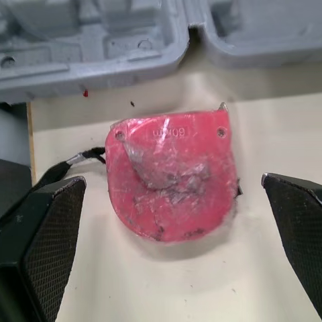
(1) Estimate depth: the spot at pixel (120, 301). (Unit: millimeters) No need to be exact. Answer in JSON.
Solution: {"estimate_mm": 122}
(2) Which is the far one, the spot at pixel (227, 26) or the tape measure @ (169, 182)? Answer in JSON.
Solution: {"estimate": "spot at pixel (227, 26)"}
(3) Which has the larger distance to the camera, the spot at pixel (108, 73) or the spot at pixel (231, 26)? Answer in JSON.
Solution: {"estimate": "spot at pixel (231, 26)"}
(4) Is it the spot at pixel (202, 121) or the spot at pixel (285, 18) that's closer to the camera? Answer in JSON.
Solution: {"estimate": "spot at pixel (202, 121)"}
(5) does the camera sit more than 90 mm from the spot at pixel (217, 10)
Answer in JSON.
Solution: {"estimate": true}
(6) How distant is the tape measure @ (169, 182) from the spot at pixel (217, 10) (millimeters)? No need to be exact. Answer in JSON.
Solution: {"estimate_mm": 94}
(7) If you measured straight from the spot at pixel (202, 121) to the spot at pixel (227, 26) with a ruler, what would you get (millimeters)? No need to be exact. Answer in JSON.
Solution: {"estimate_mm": 61}
(8) dist the spot at pixel (108, 73) to the spot at pixel (231, 26) (millimeters)? No need to be exact. Answer in JSON.
Solution: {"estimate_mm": 71}
